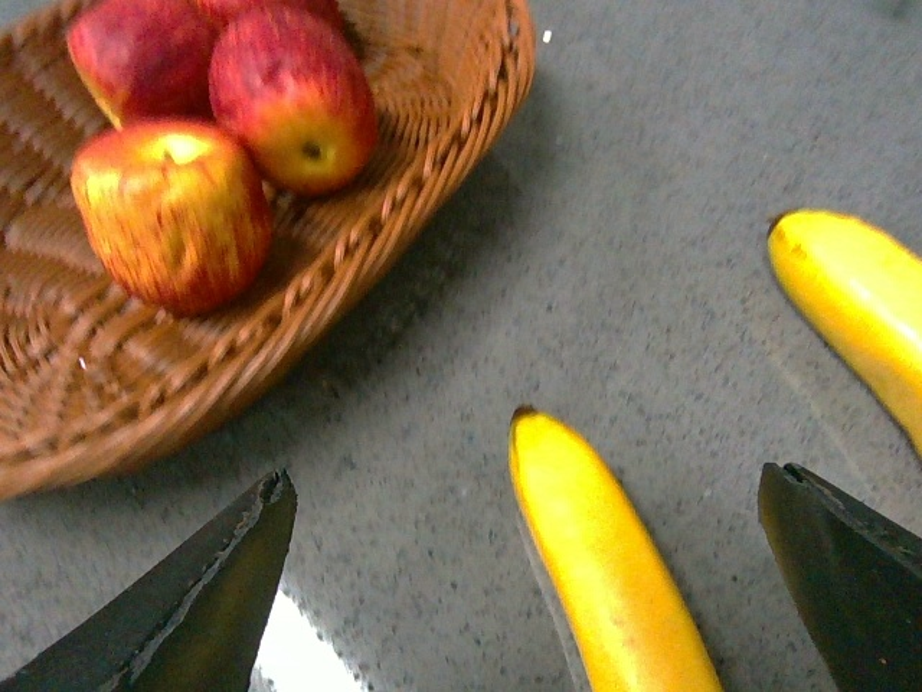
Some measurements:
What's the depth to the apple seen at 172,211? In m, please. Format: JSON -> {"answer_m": 0.197}
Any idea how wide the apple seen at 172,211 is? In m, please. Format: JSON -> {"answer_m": 0.063}
